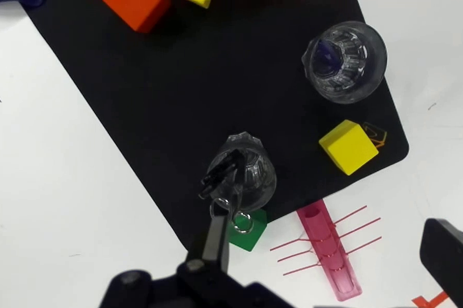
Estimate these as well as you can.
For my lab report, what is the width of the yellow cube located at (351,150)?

~5.3 centimetres

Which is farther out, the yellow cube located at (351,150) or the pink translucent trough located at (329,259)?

The pink translucent trough

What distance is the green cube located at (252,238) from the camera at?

~49.7 centimetres

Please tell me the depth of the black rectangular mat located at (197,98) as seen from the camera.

~48.0 centimetres

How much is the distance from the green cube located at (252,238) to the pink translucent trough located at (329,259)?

~13.6 centimetres

